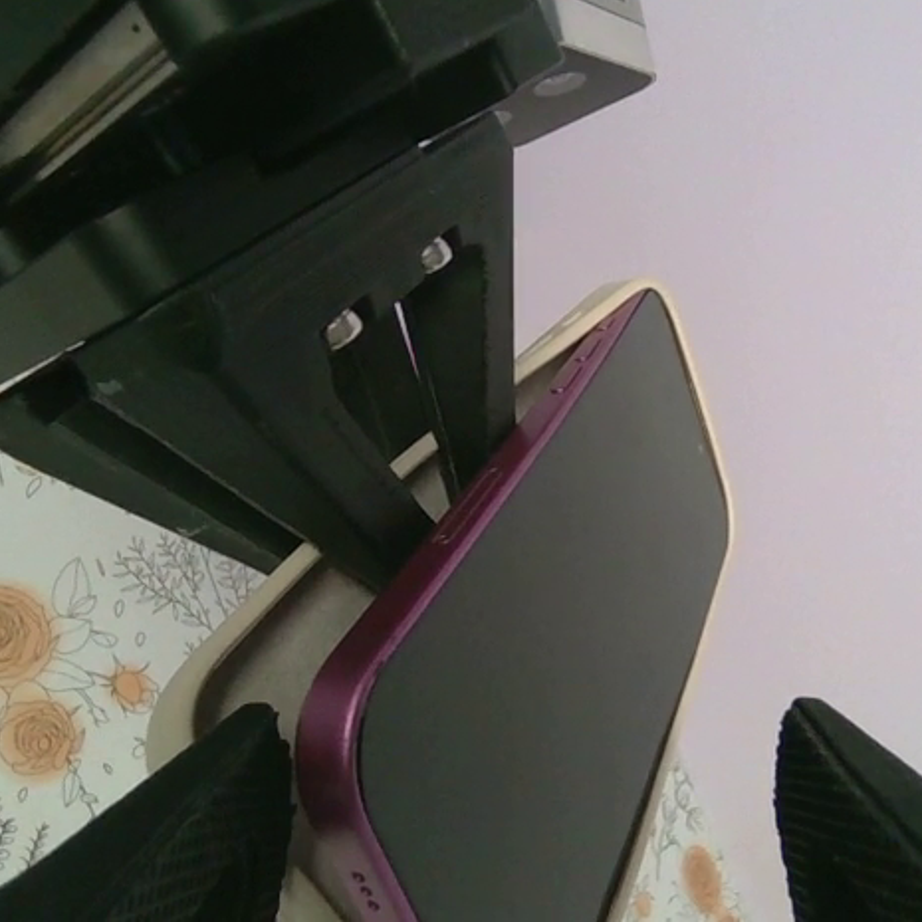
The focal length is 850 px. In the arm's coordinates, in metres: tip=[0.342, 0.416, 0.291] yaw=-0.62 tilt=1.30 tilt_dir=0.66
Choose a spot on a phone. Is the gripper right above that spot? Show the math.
Phone: pixel (498, 685)
Spot straight below the gripper: (469, 783)
Offset right in the picture ≈ 0.004 m
Offset up in the picture ≈ 0.014 m
Picture right, in the arm's axes = (cos(yaw), sin(yaw)) = (cos(-0.62), sin(-0.62)) = (0.814, -0.581)
Picture up, in the arm's axes = (-sin(yaw), cos(yaw)) = (0.581, 0.814)
Move = offset right × picture right + offset up × picture up = 0.004 × (0.814, -0.581) + 0.014 × (0.581, 0.814) = (0.011, 0.009) m
Goal = tip + move = (0.342, 0.416) + (0.011, 0.009) = (0.353, 0.425) m
Length of the move = √(0.011² + 0.009²) = 0.014 m
Lined up (within 0.02 m)? 0.014 < 0.02, so yes
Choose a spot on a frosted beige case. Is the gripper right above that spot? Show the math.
Frosted beige case: pixel (254, 663)
Spot straight below the gripper: (469, 783)
Offset right in the picture ≈ -0.024 m
Offset up in the picture ≈ 0.013 m
Picture right, in the arm's axes = (cos(yaw), sin(yaw)) = (cos(-0.62), sin(-0.62)) = (0.814, -0.581)
Picture up, in the arm's axes = (-sin(yaw), cos(yaw)) = (0.581, 0.814)
Move = offset right × picture right + offset up × picture up = -0.024 × (0.814, -0.581) + 0.013 × (0.581, 0.814) = (-0.012, 0.025) m
Goal = tip + move = (0.342, 0.416) + (-0.012, 0.025) = (0.330, 0.441) m
Length of the move = √((-0.012)² + 0.025²) = 0.028 m
Lined up (within 0.02 m)? 0.028 ≥ 0.02, so no
